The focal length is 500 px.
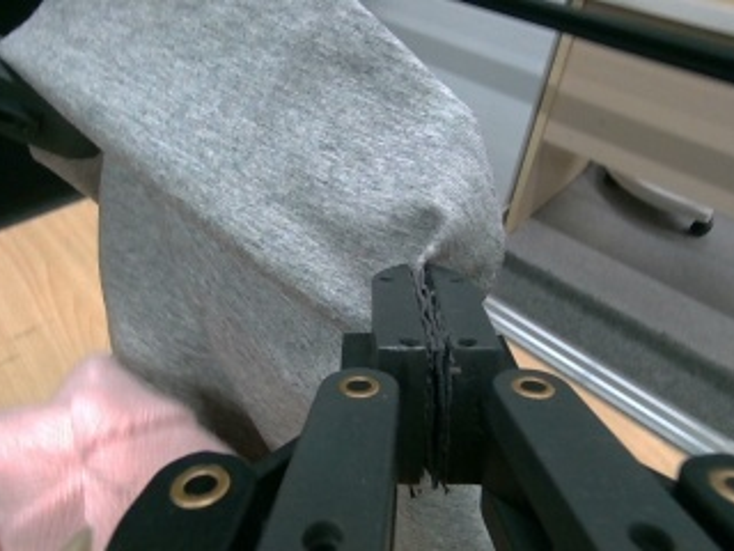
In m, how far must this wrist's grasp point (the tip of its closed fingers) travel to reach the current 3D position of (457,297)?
0.017

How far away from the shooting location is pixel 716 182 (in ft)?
3.580

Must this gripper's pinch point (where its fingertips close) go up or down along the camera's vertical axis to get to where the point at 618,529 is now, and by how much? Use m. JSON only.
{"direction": "down", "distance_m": 0.018}

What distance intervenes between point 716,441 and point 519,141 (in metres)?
0.845

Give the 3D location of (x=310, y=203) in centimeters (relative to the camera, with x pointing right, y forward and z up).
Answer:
(-1.6, 13.9, 2.0)

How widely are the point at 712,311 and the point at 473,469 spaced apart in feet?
5.103

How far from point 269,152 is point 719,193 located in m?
1.267

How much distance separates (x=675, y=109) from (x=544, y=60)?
1.028 feet

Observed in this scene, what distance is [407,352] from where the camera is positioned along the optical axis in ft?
0.259

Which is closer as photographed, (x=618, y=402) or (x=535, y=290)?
(x=618, y=402)

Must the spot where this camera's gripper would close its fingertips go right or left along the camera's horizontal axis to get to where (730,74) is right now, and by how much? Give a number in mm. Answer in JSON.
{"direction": "right", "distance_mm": 516}

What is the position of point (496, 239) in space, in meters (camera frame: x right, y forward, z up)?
(0.040, 0.155, 0.011)

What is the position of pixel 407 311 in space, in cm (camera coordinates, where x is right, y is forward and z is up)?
(0.7, 9.2, -0.7)

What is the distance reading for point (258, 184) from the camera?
0.475 ft

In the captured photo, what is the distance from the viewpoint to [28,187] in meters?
1.412

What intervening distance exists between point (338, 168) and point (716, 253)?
5.780ft

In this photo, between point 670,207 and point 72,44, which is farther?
point 670,207

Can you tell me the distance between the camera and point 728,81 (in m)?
0.717

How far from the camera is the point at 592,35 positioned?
0.810 meters

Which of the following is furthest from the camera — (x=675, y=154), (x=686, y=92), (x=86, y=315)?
(x=675, y=154)

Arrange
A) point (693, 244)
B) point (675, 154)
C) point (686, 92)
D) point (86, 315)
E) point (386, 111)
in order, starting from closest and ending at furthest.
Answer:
1. point (386, 111)
2. point (86, 315)
3. point (686, 92)
4. point (675, 154)
5. point (693, 244)

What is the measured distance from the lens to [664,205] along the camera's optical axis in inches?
62.25

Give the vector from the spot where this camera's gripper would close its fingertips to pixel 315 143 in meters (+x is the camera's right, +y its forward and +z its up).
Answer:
(-0.026, 0.032, 0.044)

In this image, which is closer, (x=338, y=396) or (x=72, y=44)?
(x=338, y=396)

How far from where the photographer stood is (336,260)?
134 millimetres

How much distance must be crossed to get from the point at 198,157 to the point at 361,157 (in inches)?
1.99

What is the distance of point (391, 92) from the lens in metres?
0.143
